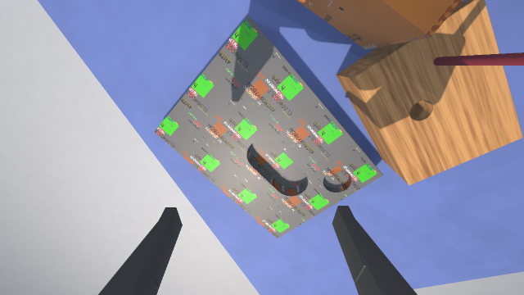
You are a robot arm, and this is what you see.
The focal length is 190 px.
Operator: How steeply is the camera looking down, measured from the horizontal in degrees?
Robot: 66
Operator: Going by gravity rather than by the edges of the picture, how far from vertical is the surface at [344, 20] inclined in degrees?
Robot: 0
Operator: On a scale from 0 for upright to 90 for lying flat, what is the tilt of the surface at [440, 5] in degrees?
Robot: 90
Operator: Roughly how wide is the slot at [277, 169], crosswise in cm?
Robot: 4.1
